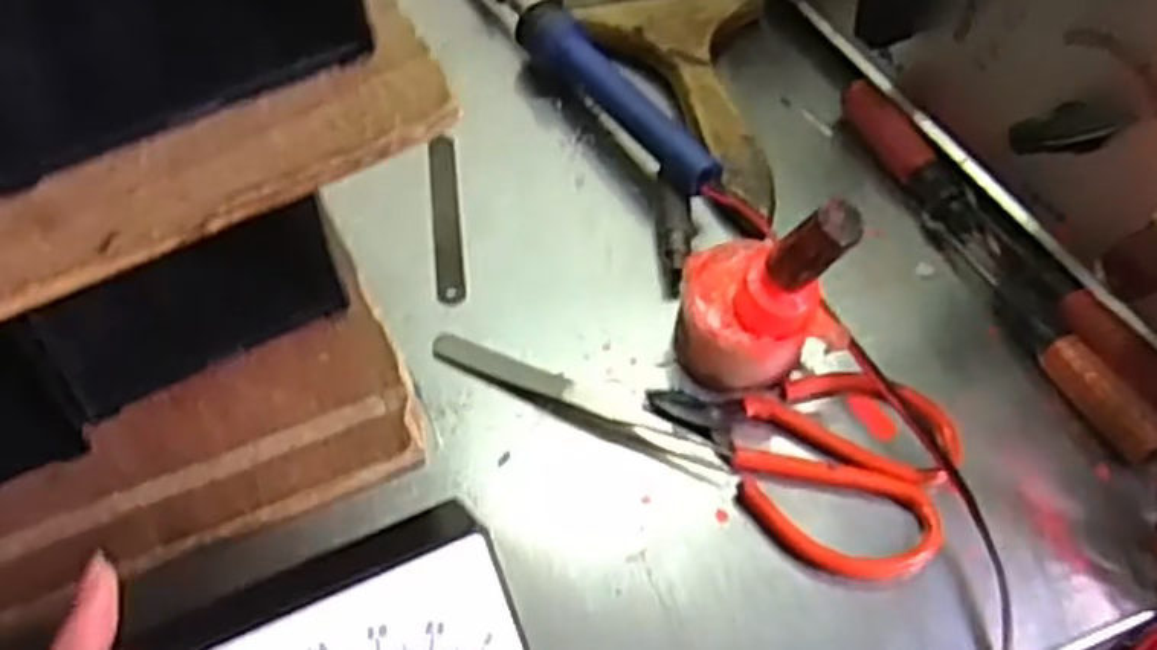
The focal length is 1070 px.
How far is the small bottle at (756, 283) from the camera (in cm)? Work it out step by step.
Edges: (683, 370), (858, 210)
True size parallel to the image plane ≈ 8.2 cm
Size in the image = √((858 - 683)² + (370 - 210)²) = 237 px
Depth = focal length × true size / size in the image = 1070 × 8.2 / 237 = 37.0 cm
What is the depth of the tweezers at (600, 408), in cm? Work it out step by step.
Edges: (437, 335), (723, 456)
True size parallel to the image plane ≈ 11.3 cm
Size in the image = √((723 - 437)² + (456 - 335)²) = 311 px
Depth = focal length × true size / size in the image = 1070 × 11.3 / 311 = 38.9 cm
